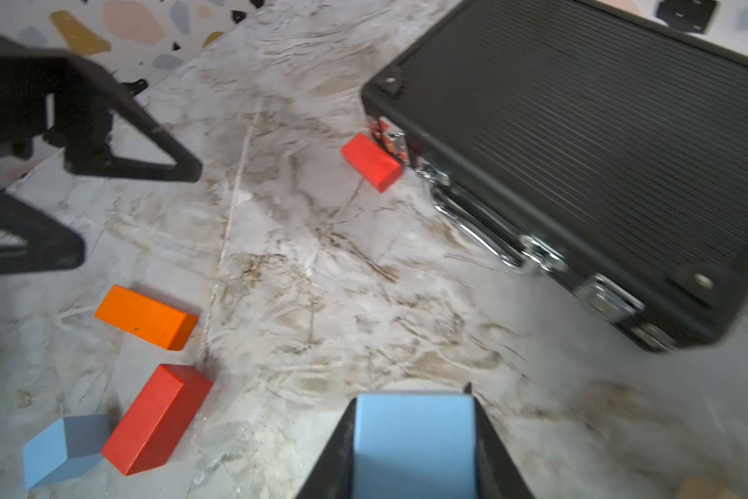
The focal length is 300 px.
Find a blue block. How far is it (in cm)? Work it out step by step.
Pixel: (413, 429)
Opposite edges: (353, 451), (475, 451)
Size in the image = 475 - 353 = 122 px
True size ~ 2.8 cm
Distance = focal length * true size / size in the image = 300 * 2.8 / 122 = 6.9 cm
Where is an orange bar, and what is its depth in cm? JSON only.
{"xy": [138, 315], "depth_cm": 25.5}
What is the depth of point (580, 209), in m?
0.187
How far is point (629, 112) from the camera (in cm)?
20.9
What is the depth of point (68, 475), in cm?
21.5
